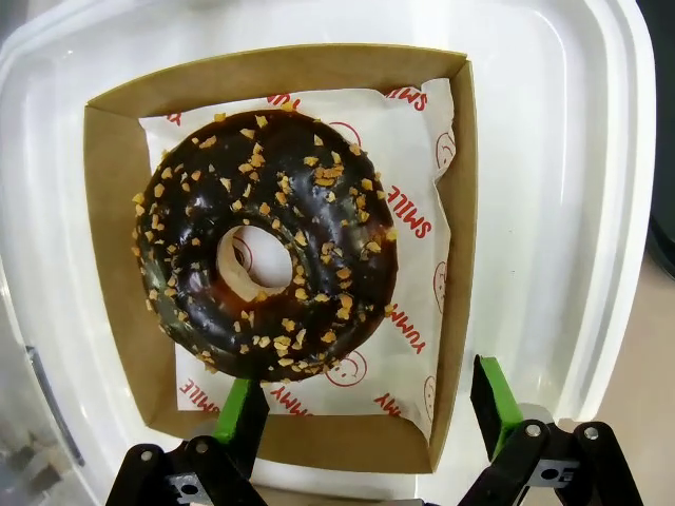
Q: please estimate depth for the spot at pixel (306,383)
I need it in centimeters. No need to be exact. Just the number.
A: 16
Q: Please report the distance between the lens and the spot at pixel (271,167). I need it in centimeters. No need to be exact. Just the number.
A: 10
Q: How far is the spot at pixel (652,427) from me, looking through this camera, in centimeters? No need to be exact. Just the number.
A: 15
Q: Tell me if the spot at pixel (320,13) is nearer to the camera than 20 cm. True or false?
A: True.
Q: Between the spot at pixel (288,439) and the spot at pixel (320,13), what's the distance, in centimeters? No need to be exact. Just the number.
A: 17
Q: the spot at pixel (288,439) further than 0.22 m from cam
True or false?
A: False.
